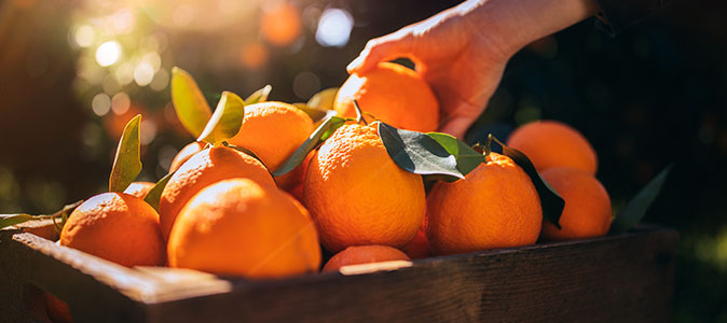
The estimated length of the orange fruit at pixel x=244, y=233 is eight centimetres.
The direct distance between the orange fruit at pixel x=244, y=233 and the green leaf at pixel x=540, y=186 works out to twenty-four centimetres.
